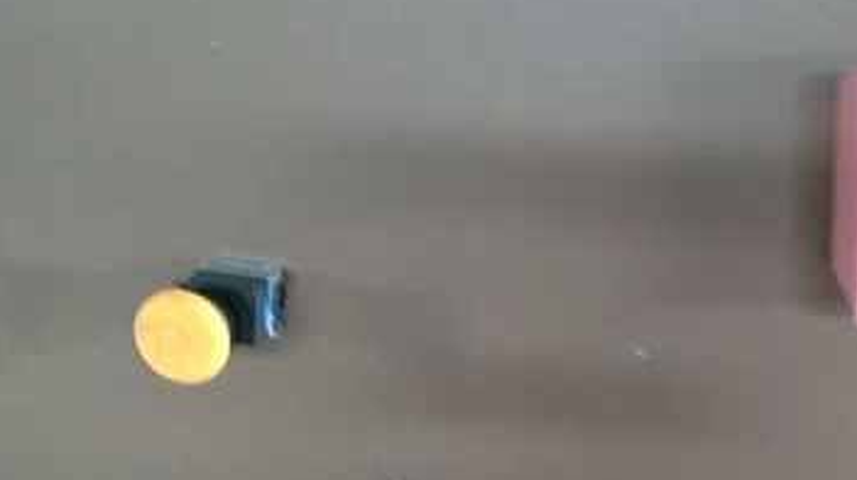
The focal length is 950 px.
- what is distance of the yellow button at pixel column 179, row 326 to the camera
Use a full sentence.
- From the viewpoint of this photo, the yellow button at pixel column 179, row 326 is 380 mm away.
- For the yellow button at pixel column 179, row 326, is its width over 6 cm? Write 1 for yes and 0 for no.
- 0
